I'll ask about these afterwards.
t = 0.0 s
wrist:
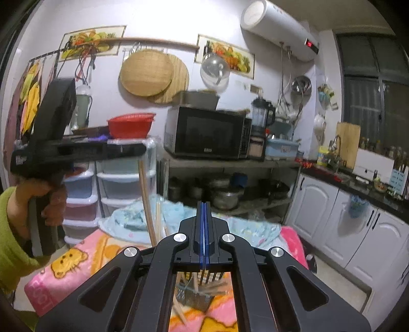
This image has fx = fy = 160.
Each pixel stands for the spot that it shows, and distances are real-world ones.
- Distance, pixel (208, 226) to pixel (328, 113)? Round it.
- Roughly 205 cm in a straight line.
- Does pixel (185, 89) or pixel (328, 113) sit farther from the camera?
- Pixel (328, 113) is the more distant one.
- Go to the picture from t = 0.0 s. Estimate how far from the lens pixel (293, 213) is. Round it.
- The camera is 132 cm from pixel (293, 213).
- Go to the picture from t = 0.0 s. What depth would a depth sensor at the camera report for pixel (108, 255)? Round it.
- 39 cm.
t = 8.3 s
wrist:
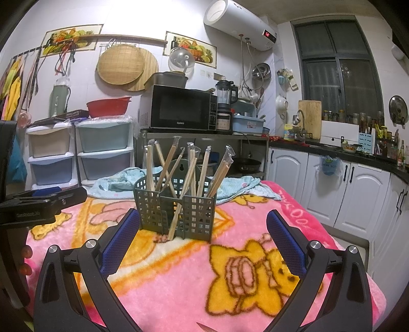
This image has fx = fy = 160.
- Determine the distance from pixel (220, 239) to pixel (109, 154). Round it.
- Looks like 71 cm.
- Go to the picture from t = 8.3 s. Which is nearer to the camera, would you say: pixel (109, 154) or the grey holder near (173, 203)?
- Going with the grey holder near (173, 203).
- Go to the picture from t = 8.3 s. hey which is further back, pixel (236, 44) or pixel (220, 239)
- Pixel (236, 44) is the more distant one.
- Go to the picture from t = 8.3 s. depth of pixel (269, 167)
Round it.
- 150 cm.
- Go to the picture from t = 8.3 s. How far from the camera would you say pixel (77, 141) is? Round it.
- Approximately 66 cm.
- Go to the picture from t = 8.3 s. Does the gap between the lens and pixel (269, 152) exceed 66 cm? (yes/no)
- yes
